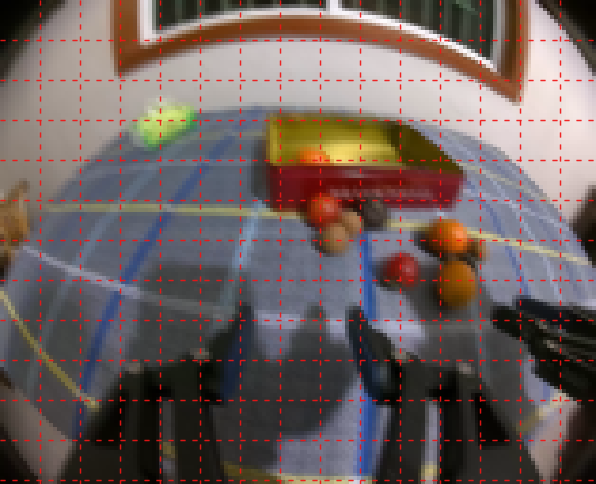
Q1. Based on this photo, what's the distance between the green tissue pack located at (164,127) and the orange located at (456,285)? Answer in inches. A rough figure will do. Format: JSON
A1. {"answer_in": 21}

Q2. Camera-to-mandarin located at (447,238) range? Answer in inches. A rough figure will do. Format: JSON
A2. {"answer_in": 7}

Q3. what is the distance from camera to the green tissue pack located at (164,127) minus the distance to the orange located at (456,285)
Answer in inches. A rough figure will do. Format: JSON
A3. {"answer_in": 8}

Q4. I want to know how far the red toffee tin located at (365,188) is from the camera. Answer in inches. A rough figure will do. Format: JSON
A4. {"answer_in": 8}

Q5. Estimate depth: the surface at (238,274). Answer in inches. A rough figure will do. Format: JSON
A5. {"answer_in": 7}

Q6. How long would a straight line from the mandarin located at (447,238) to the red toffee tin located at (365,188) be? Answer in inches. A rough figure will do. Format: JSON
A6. {"answer_in": 4}

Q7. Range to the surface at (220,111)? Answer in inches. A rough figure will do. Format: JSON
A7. {"answer_in": 20}

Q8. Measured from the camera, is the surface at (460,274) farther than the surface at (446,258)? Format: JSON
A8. {"answer": false}

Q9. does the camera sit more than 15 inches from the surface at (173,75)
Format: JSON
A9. {"answer": true}

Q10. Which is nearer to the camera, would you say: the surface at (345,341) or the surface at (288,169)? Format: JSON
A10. {"answer": "surface at (345,341)"}

